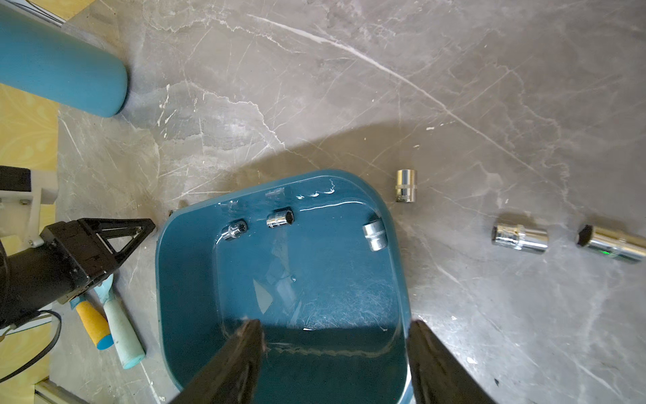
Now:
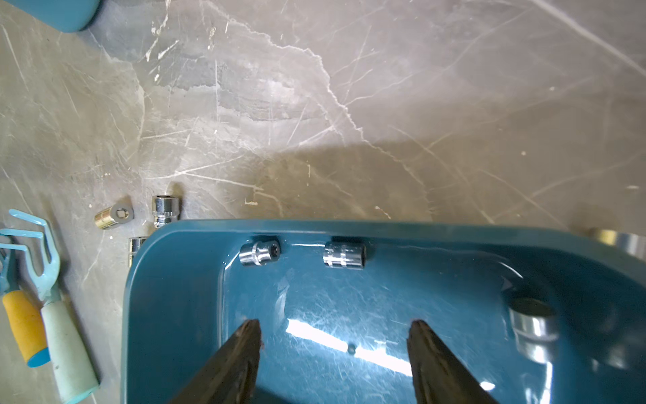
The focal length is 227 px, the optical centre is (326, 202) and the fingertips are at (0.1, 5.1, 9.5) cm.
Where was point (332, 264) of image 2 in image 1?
[272, 226]
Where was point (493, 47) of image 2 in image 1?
[343, 83]
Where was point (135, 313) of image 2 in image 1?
[162, 282]
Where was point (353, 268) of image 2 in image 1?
[284, 225]
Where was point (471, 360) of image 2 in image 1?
[355, 265]
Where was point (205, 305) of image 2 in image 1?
[205, 272]
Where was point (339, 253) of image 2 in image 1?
[274, 218]
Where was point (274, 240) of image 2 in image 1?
[241, 220]
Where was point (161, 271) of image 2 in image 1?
[175, 248]
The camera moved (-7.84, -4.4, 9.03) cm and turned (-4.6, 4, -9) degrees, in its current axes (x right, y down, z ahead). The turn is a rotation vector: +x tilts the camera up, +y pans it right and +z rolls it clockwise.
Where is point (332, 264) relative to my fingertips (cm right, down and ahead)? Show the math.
In image 1: (272, 226)
Lens distortion: small
Corrected for the turn = (272, 226) rotated by (4.6, -4, 9) degrees = (254, 198)
Shift in x = 254 - 332 = -78 px
Pixels from centre = 254 - 326 = -72 px
Depth = (focal length * move right - pixels from centre * move ahead) / shift = (227 * (-7.84) - (-72) * 9.03) / (-78) = (-1779.68 - (-650.16)) / (-78) = -1129.52 / (-78) = 14.5 cm
Right of the camera: about 0.4 cm
Down from the camera: about 3.7 cm
From the fingertips = (right, down, depth) - fingertips = (0.4, 3.7, 14.5) - (0.1, 5.1, 9.5) = (0.3, -1.4, 5.0) cm
Between the fingers? no
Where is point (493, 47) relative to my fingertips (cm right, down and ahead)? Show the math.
In image 1: (343, 83)
Lens distortion: small
Corrected for the turn = (343, 83) rotated by (4.6, -4, 9) degrees = (348, 63)
Shift in x = 348 - 493 = -145 px
Pixels from centre = 348 - 326 = 22 px
Depth = (focal length * move right - pixels from centre * move ahead) / shift = (227 * (-7.84) - 22 * 9.03) / (-145) = (-1779.68 - 198.66) / (-145) = -1978.34 / (-145) = 13.6 cm
Right of the camera: about 10.0 cm
Down from the camera: about -8.6 cm
From the fingertips = (right, down, depth) - fingertips = (10.0, -8.6, 13.6) - (0.1, 5.1, 9.5) = (9.9, -13.7, 4.1) cm
Between the fingers? no
